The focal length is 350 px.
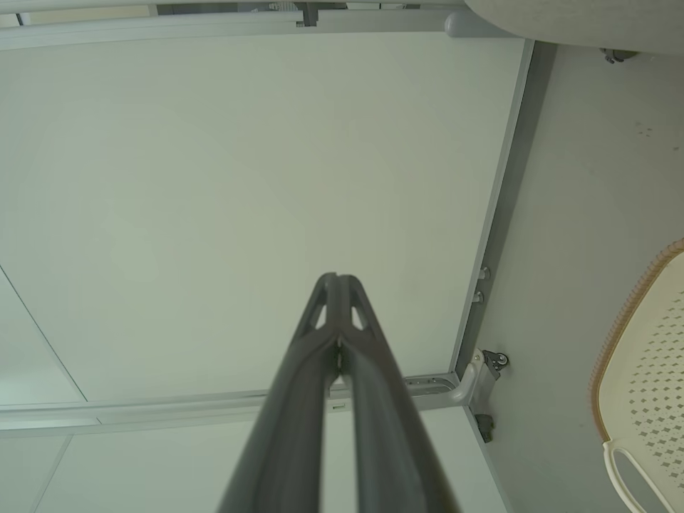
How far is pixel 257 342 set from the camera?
0.990 m

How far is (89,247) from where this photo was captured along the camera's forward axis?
30.60 inches

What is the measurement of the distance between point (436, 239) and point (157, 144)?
2.149 ft

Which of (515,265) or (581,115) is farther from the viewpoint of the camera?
(515,265)

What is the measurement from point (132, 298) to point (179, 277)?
0.148 meters

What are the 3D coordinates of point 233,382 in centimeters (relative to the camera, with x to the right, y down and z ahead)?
(-33.6, 39.2, 106.8)

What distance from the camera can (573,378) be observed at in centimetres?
70.1

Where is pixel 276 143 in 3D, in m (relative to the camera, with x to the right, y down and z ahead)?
(-0.134, -0.230, 0.706)

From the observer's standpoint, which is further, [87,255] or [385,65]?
[87,255]

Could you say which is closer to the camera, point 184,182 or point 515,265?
point 184,182

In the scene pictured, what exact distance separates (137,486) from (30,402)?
1.656 ft

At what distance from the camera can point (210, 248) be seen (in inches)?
32.09

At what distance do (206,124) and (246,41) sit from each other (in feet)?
0.553

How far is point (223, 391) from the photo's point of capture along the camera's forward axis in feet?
3.558

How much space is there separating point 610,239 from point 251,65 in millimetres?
695

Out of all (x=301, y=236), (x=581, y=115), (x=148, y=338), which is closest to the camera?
(x=581, y=115)

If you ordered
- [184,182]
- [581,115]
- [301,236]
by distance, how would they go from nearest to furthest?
[581,115], [184,182], [301,236]

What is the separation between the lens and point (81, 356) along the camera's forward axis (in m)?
0.953

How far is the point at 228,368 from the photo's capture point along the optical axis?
1.034 meters

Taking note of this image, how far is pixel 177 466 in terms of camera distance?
91.1 centimetres

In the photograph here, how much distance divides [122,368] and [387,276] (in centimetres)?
81.3

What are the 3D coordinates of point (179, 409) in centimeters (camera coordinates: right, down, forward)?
(-49.6, 47.0, 104.6)

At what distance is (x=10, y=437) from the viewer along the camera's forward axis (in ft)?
3.149
